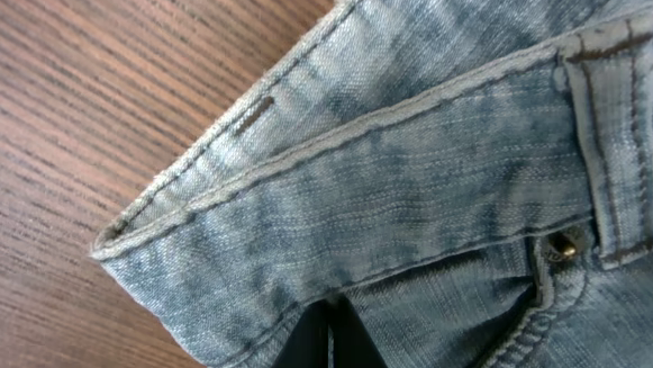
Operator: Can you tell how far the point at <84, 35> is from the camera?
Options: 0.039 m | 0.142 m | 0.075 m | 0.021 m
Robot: 0.075 m
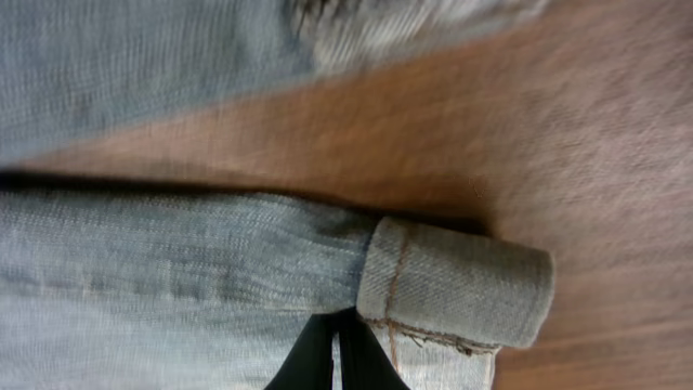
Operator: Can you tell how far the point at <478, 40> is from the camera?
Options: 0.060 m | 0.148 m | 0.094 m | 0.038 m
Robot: 0.060 m
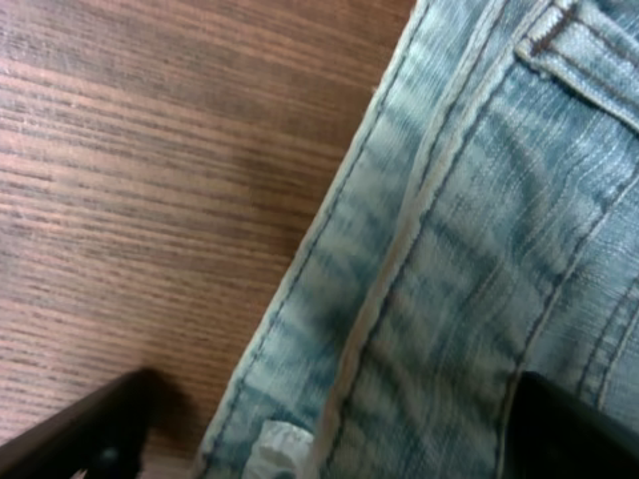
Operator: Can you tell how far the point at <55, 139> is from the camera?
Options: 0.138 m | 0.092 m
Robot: 0.092 m
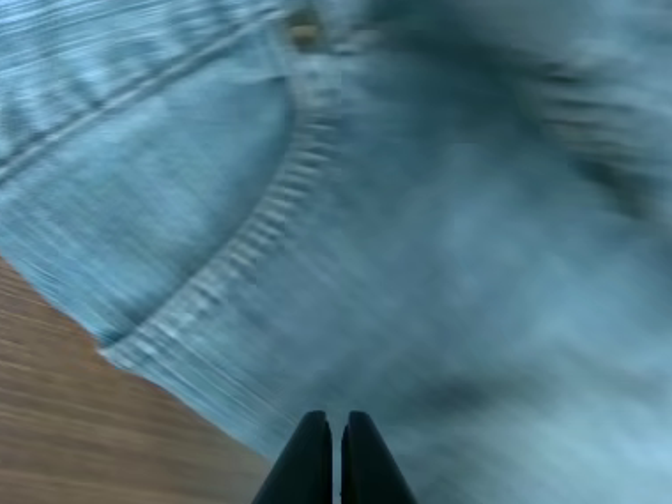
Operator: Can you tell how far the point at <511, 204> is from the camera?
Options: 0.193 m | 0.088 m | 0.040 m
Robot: 0.193 m
